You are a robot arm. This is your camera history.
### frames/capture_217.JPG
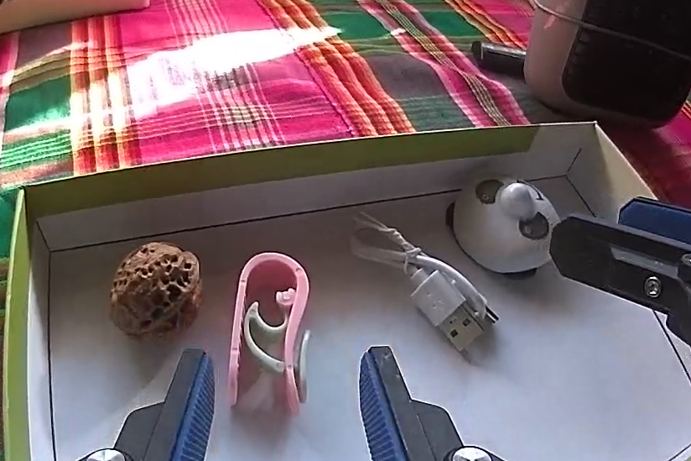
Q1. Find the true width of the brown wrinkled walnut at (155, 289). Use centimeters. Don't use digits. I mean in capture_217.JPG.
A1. Three centimetres.

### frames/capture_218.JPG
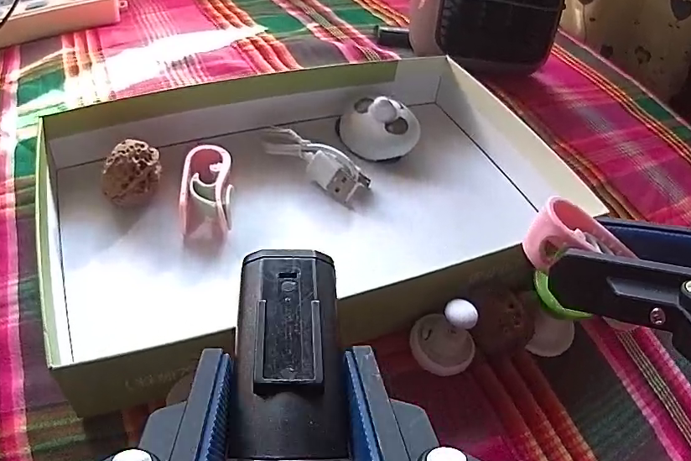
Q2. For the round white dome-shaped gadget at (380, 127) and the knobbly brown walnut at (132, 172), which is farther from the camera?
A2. The round white dome-shaped gadget.

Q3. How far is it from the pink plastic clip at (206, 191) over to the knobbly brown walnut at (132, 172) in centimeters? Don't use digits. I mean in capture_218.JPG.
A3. Three centimetres.

